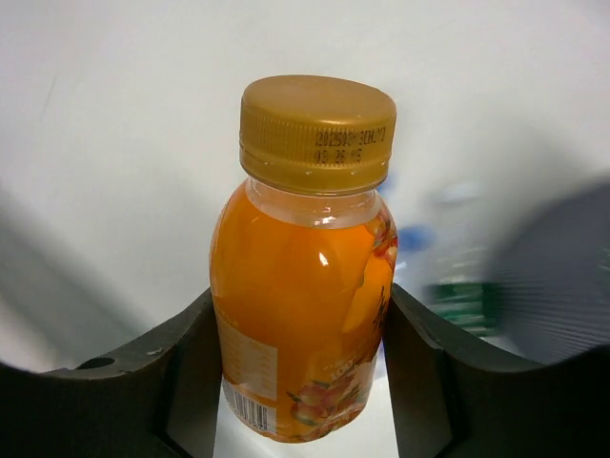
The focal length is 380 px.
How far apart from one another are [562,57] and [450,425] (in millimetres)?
600

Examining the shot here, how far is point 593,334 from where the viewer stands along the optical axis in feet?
0.89

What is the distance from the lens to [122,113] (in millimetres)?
431

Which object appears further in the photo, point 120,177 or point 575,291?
point 120,177

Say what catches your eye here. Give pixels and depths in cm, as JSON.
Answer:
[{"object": "orange bottle", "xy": [300, 285], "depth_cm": 9.2}]

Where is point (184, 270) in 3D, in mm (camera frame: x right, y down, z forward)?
(-137, 43, 410)

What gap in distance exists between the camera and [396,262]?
1.418ft

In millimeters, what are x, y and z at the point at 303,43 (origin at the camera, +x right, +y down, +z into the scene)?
(-8, -236, 468)

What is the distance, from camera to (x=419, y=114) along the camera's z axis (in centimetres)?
46.7

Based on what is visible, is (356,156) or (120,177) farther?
(120,177)

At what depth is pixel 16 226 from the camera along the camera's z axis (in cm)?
40.1

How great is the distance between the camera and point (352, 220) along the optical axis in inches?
3.73

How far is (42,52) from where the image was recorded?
43.4 centimetres

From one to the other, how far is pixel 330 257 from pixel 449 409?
0.04m

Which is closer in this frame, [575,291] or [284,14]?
[575,291]

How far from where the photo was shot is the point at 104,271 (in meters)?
0.40

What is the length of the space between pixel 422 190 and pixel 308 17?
263 millimetres

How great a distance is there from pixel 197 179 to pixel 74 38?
228 millimetres
